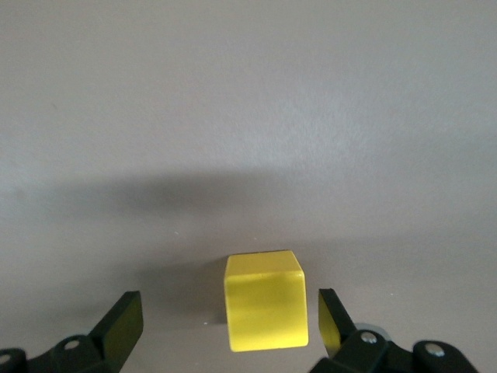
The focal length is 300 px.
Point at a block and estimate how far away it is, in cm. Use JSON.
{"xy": [264, 301], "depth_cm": 18.3}
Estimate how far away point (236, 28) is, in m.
0.213
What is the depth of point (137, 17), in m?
0.212
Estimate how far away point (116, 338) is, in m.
0.121
